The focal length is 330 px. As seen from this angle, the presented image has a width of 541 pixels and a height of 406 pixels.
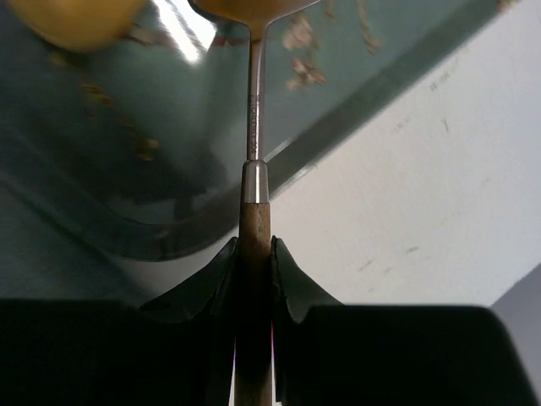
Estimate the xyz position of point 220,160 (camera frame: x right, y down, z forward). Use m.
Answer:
(-0.025, -0.024, 0.164)

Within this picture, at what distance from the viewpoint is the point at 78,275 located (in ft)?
0.505

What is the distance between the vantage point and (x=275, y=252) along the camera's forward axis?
0.395 ft

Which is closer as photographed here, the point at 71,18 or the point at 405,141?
the point at 71,18

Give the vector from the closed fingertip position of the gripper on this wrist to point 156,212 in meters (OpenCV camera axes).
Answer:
(-0.050, -0.014, 0.014)

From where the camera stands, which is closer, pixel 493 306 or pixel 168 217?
pixel 168 217

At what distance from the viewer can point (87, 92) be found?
131 millimetres

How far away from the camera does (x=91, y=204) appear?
148 millimetres

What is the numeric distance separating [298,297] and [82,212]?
0.367 feet

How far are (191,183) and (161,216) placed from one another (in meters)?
0.022

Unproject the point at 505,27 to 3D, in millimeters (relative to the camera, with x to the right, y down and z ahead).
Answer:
(143, -110, 200)

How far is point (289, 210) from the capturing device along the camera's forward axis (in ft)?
0.650

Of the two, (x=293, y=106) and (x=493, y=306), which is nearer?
(x=293, y=106)

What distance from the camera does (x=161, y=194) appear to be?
0.526 ft

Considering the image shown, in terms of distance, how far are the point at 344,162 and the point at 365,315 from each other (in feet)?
0.567

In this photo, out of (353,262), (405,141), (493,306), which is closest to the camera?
(405,141)

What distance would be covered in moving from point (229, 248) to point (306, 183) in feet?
0.271

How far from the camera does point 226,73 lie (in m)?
0.147

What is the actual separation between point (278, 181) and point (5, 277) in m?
0.131

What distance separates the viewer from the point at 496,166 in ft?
0.840

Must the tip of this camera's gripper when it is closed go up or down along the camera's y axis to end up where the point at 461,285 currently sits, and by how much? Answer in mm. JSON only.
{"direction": "down", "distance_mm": 58}

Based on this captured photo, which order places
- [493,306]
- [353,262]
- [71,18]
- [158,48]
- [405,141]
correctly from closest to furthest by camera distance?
[71,18]
[158,48]
[405,141]
[353,262]
[493,306]

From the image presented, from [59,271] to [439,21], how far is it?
0.230 m

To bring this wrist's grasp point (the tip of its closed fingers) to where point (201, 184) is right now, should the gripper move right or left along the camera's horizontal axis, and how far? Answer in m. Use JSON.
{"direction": "left", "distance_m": 0.028}

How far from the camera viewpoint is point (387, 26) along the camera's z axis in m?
0.166

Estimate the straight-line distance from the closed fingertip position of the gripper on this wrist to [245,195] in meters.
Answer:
0.039

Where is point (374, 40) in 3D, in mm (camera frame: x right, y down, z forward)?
(52, -85, 167)
